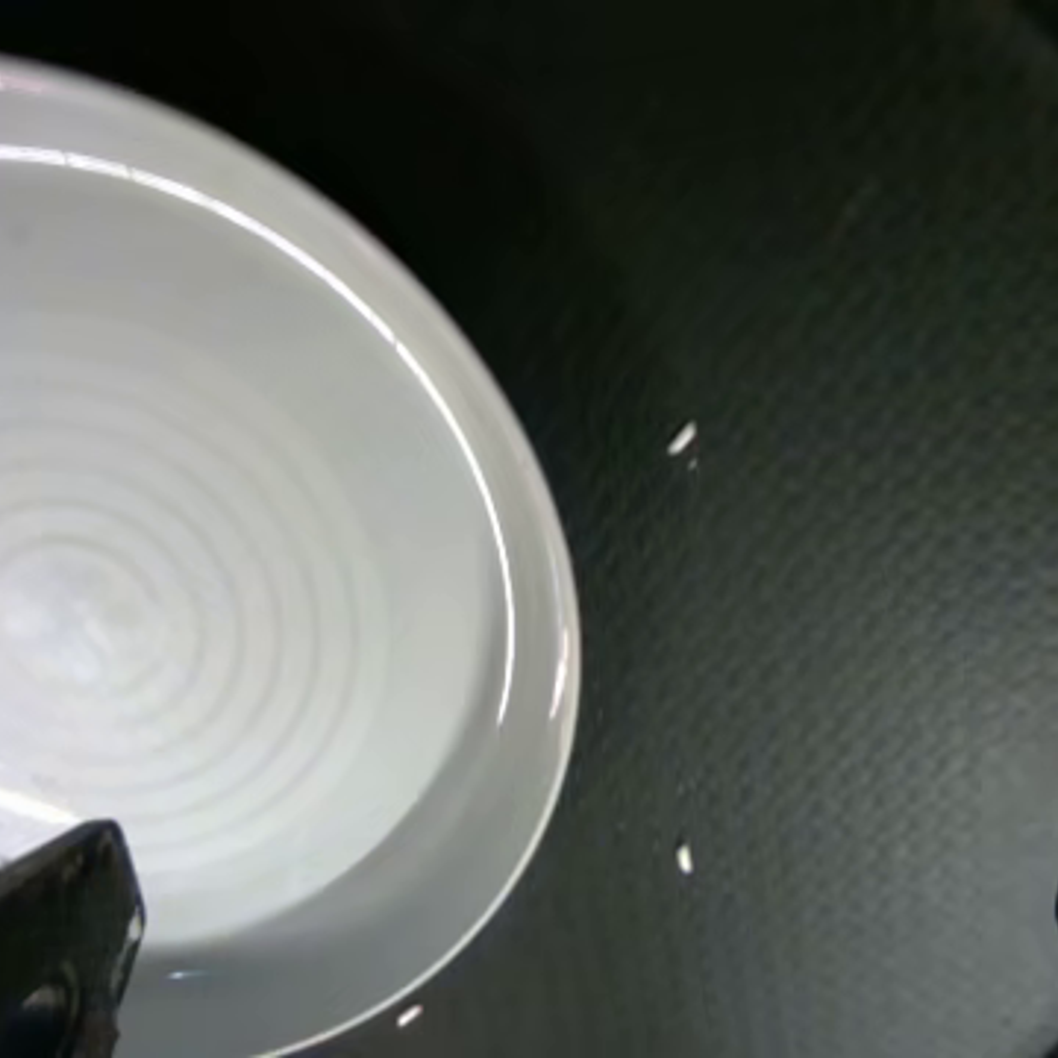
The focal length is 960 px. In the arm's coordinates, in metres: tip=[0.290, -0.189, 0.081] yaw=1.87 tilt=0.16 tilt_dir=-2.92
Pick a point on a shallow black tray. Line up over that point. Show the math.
Shallow black tray: at (947, 245)
Where the gripper would land: (597, 576)
Gap right in the image ≈ 0.058 m
Gap up in the image ≈ 0.060 m
Image right, in the arm's axes = (cos(yaw), sin(yaw)) = (cos(1.87), sin(1.87)) = (-0.295, 0.956)
Image up, in the arm's axes = (-sin(yaw), cos(yaw)) = (-0.956, -0.295)
Move = gap right × image right + gap up × image up = 0.058 × (-0.295, 0.956) + 0.060 × (-0.956, -0.295) = (-0.074, 0.038) m
New position = tip + move = (0.290, -0.189) + (-0.074, 0.038) = (0.216, -0.151) m
Distance to move = √((-0.074)² + 0.038²) = 0.083 m
Already lined up (within 0.02 m)? 0.083 ≥ 0.02, so no
